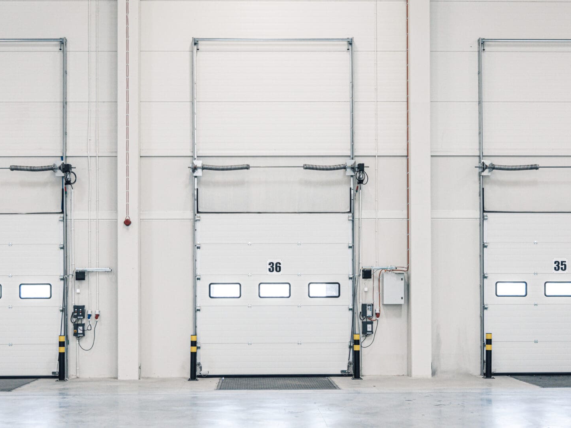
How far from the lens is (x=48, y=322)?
39.9ft

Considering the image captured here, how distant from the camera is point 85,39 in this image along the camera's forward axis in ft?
40.4

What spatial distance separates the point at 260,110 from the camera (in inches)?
490

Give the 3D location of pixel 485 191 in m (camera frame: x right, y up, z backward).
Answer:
(3.87, 0.44, -12.59)

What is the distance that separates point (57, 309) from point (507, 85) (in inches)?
382

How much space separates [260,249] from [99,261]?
3.06m

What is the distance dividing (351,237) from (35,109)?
21.4 ft

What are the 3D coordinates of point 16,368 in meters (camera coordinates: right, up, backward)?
(-5.09, -2.92, -12.07)

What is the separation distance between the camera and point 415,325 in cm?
1216

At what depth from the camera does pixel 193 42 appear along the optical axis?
1230cm

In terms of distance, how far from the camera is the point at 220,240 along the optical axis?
12.3 metres

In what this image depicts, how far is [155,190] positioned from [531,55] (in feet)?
25.4

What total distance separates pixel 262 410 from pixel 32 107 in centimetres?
735

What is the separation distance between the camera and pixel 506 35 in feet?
41.6

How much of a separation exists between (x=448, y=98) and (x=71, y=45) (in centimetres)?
734

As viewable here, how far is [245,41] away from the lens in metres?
12.4

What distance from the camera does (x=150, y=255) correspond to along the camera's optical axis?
12253 millimetres

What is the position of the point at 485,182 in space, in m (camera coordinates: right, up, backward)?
(3.89, 0.62, -12.59)
